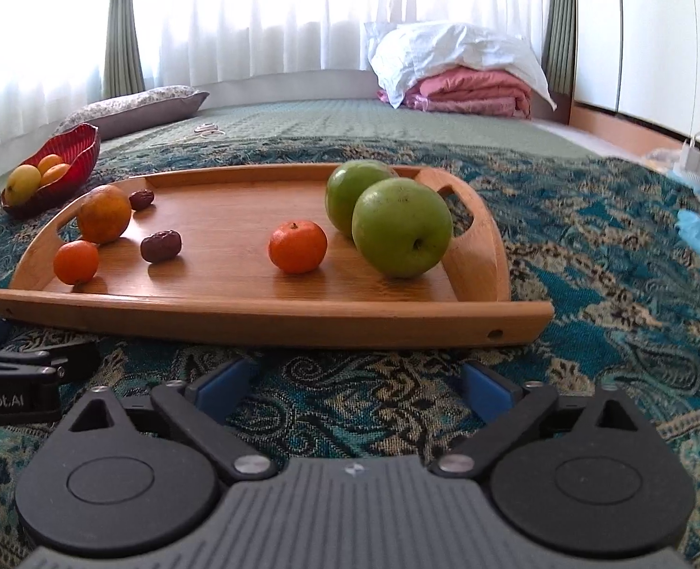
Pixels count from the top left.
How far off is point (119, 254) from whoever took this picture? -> I'd say 23.4 cm.
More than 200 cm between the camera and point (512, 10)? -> no
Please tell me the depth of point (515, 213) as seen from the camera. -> Its depth is about 31.1 cm.
